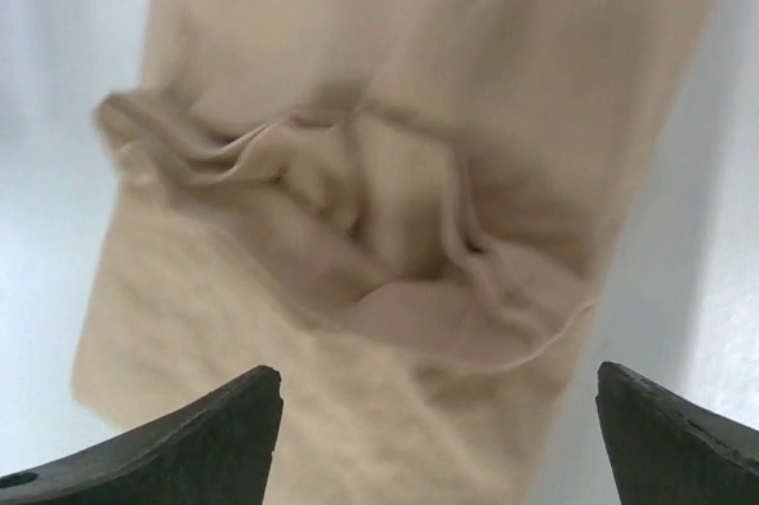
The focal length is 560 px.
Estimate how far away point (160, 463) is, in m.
0.085
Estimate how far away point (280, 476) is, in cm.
25.9
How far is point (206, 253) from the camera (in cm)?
24.8
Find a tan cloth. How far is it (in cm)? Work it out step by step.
Location: (380, 151)
Opposite edges: (103, 136), (588, 317)
Size in pixels = sqrt((588 - 103)**2 + (317 - 136)**2) = 518 px
True size ~ 21.7 cm
Distance = focal length * true size / size in pixels = 560 * 21.7 / 518 = 23.5 cm
